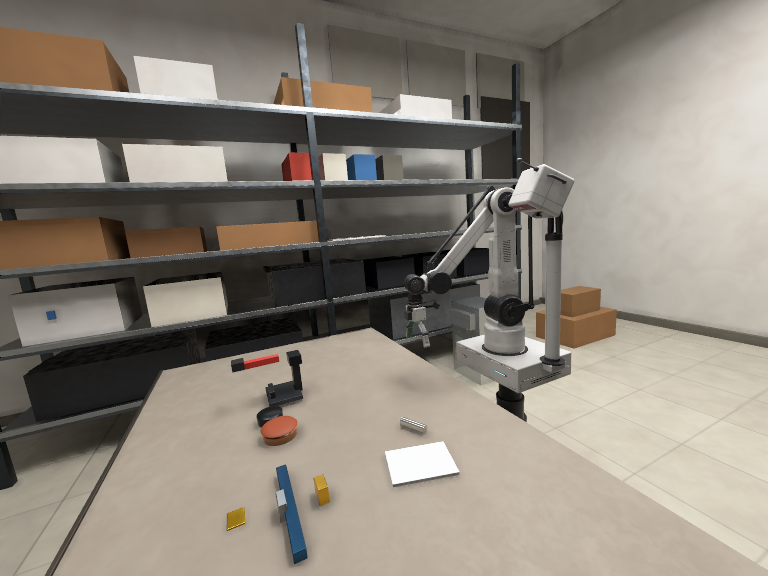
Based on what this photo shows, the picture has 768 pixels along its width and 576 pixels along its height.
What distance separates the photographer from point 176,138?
2.897 metres

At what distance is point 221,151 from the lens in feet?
8.227

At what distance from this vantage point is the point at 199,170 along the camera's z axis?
2.463 metres

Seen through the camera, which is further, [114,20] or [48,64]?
[114,20]

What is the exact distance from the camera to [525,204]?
1.113m

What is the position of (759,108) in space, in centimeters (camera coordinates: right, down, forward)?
(360.1, -172.1, 311.3)

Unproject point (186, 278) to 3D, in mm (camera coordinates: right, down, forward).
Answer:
(-1666, -80, 2739)

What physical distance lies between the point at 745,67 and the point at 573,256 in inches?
101.15

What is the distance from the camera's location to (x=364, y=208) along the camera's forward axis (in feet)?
13.448

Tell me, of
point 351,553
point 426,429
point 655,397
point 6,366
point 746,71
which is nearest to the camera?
point 351,553

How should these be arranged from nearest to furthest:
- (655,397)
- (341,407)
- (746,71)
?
(341,407), (655,397), (746,71)

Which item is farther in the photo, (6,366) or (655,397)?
(6,366)

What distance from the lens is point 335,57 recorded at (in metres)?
3.690

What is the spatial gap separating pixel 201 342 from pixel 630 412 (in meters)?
3.963

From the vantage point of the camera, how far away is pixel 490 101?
15.210 ft

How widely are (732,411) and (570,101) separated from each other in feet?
14.275

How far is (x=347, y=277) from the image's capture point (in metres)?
3.046

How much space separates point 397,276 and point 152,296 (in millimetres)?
2122

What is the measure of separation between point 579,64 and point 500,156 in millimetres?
1571

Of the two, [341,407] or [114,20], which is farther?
[114,20]

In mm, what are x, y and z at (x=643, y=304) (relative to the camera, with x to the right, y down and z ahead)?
(3399, 216, 4251)

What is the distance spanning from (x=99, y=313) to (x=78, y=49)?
69.78 inches

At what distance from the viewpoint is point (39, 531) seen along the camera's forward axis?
68.85 inches
